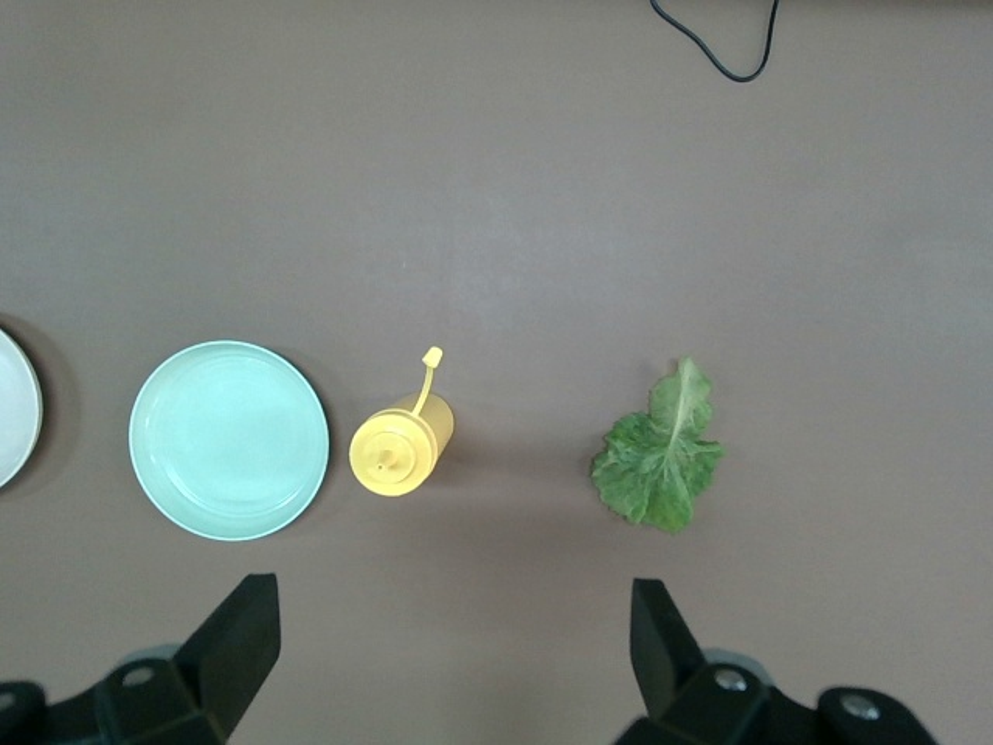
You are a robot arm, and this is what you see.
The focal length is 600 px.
Question: What width must the gripper clear to close on the leaf at (653, 466)? I need it in cm.
Answer: For the leaf at (653, 466), the width is 10.6 cm.

Question: Length of the straight line joining the yellow squeeze bottle at (397, 446) and the leaf at (653, 466)? I need it in cm.
Answer: The leaf at (653, 466) lies at a distance from the yellow squeeze bottle at (397, 446) of about 27.5 cm.

Question: How far away from the viewer does the yellow squeeze bottle sit? I need it in cm.
Answer: Looking through the camera, the yellow squeeze bottle is about 43.2 cm away.

Question: What's the end-to-end length of the leaf at (653, 466)? I need it in cm.
Answer: Tip to tip, the leaf at (653, 466) measures about 16.2 cm.

